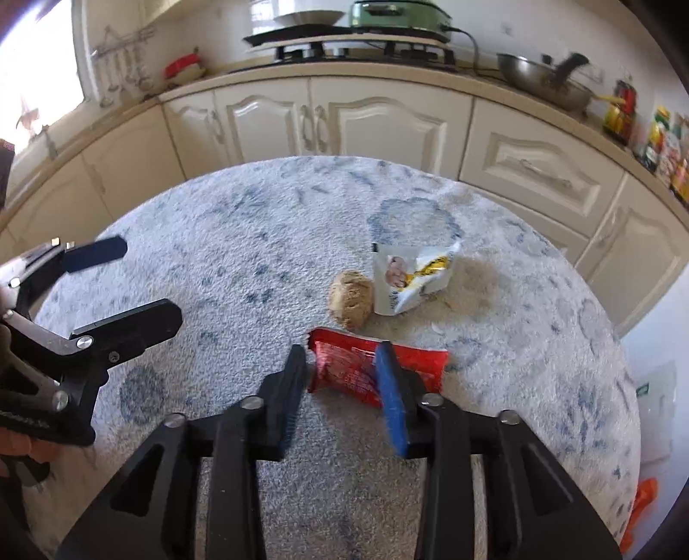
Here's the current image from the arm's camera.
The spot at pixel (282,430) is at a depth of 6.8 cm.
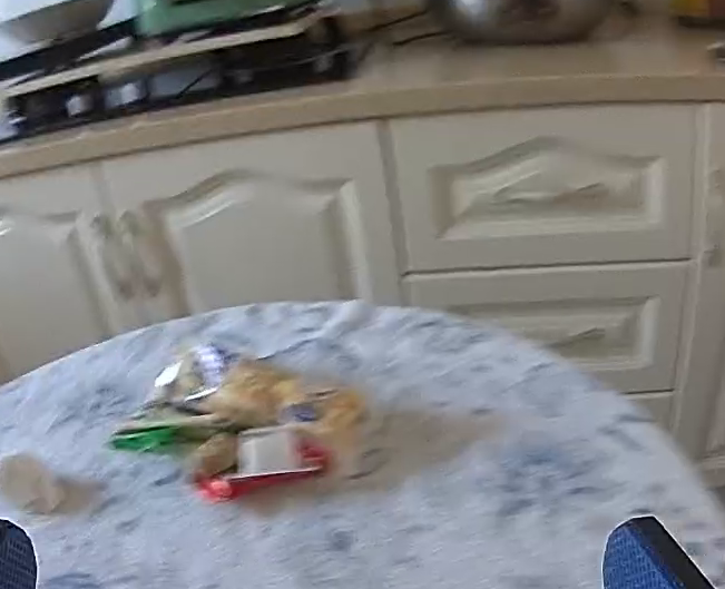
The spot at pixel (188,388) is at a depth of 40.3 cm.
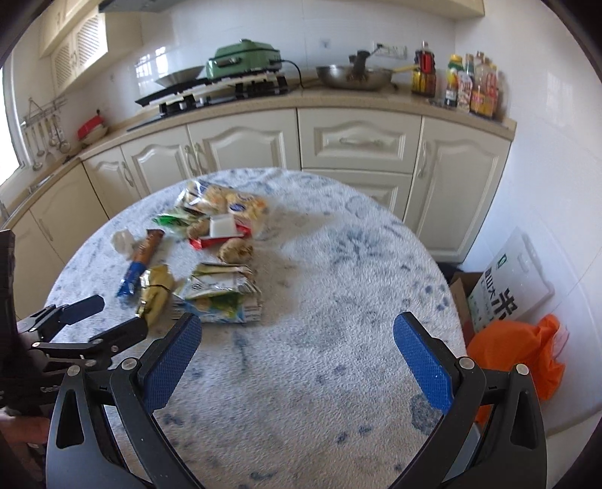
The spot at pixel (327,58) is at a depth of 87.0 cm.
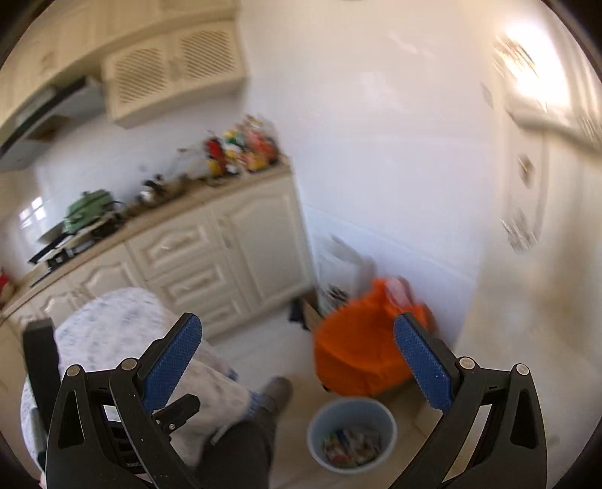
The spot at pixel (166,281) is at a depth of 93.4 cm.
